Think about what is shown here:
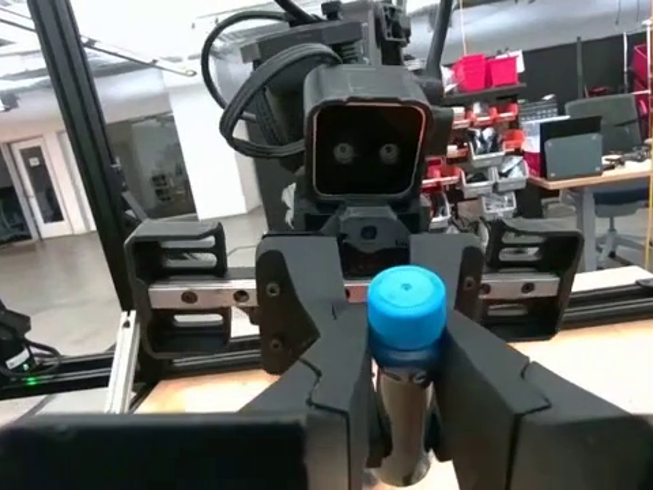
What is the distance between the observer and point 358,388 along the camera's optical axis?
0.067 meters

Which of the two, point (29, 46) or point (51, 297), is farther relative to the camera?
point (29, 46)

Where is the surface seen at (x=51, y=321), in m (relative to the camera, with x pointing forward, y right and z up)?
(3.166, -1.896, -0.532)

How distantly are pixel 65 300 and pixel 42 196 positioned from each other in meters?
2.092

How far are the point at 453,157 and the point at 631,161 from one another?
813 mm

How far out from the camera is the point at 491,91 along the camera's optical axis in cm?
189.1

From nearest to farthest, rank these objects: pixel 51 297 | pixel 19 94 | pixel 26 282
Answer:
pixel 51 297 < pixel 26 282 < pixel 19 94

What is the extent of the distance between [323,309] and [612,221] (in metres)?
3.048

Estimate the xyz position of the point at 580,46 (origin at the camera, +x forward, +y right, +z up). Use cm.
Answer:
(398.0, 239.0, 186.5)

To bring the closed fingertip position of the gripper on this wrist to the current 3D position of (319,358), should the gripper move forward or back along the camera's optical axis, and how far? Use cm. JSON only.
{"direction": "back", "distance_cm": 3.2}

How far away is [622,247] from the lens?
2.656 metres

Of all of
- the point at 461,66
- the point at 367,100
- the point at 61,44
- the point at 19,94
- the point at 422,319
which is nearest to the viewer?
the point at 422,319

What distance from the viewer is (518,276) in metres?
0.184

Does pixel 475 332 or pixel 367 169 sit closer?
pixel 475 332

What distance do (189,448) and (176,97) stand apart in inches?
211.88

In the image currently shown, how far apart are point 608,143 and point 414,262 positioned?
241.4 centimetres

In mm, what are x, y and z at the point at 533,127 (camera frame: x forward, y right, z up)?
(1958, 953, 540)

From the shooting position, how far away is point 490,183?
1.948 meters

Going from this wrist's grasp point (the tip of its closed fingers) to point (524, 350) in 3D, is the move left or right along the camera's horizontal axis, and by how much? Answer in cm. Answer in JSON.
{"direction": "right", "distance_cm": 21.4}

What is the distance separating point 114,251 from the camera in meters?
0.554

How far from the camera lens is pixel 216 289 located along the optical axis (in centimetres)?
17.6

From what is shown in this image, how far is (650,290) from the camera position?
54.1 cm

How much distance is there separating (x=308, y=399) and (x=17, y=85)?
597.5 centimetres

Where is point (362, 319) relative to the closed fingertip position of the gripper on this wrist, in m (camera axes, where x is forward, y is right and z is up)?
(-0.012, -0.010, 0.003)

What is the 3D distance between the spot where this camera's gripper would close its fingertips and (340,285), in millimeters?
44

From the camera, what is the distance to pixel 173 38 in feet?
15.253

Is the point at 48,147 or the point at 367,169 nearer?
the point at 367,169
